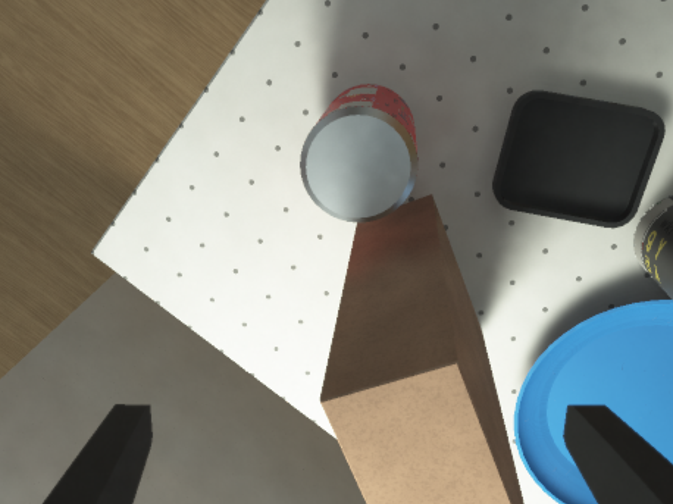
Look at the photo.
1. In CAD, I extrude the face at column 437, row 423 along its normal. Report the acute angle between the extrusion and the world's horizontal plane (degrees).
90°
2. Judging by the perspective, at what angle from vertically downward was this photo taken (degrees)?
20°
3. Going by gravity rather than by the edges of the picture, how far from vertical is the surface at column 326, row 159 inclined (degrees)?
90°
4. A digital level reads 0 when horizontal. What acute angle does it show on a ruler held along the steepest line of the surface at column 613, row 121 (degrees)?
0°
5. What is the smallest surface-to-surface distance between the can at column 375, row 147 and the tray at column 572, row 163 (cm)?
6 cm
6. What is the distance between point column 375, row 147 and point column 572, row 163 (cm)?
18 cm
